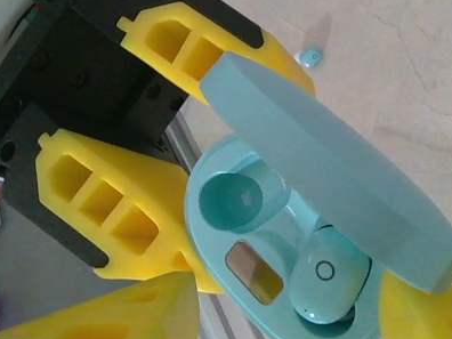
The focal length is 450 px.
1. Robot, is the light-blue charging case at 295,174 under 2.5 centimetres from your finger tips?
No
